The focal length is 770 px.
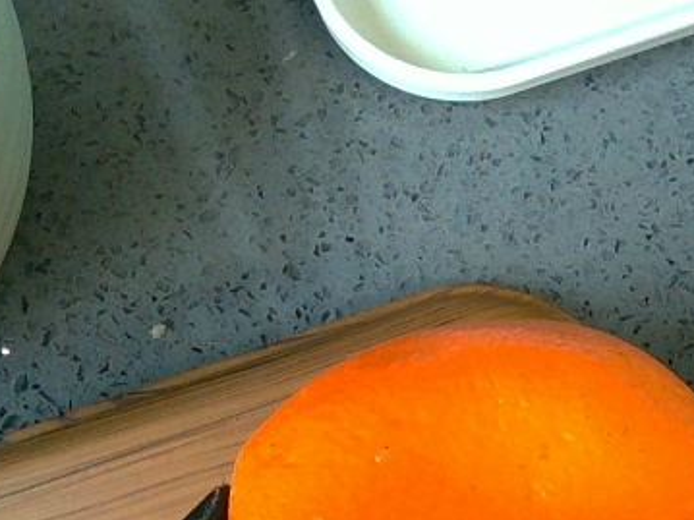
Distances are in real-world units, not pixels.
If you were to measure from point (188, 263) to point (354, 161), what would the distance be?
0.041m

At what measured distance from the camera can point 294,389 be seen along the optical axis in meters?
0.142

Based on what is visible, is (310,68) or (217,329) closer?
(217,329)

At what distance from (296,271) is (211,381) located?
3.0cm

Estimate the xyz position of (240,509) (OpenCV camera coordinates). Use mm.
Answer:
(-12, 27, 84)

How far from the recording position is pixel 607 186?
0.166m

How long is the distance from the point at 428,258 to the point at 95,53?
0.087 meters

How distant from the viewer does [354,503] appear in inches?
3.08

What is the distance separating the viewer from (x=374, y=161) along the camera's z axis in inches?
6.65

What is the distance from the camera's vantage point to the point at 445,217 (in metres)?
0.164

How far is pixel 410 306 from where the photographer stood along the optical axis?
150 millimetres

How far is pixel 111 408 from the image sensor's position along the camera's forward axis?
14.6 cm

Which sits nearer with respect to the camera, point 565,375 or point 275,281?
point 565,375

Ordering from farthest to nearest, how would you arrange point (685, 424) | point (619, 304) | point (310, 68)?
point (310, 68) > point (619, 304) > point (685, 424)

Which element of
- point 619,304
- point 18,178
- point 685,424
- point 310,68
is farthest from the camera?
point 310,68

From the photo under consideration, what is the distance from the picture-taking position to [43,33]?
0.183 meters

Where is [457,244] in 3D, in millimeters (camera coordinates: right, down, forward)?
(23, -3, 162)

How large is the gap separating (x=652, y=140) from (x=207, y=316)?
103mm

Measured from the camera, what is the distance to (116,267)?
0.162 metres

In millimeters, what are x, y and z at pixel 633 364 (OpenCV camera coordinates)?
(33, 12, 86)

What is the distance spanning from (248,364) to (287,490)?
0.067m

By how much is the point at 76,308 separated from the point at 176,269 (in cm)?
2.1

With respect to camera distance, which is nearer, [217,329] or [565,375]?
[565,375]
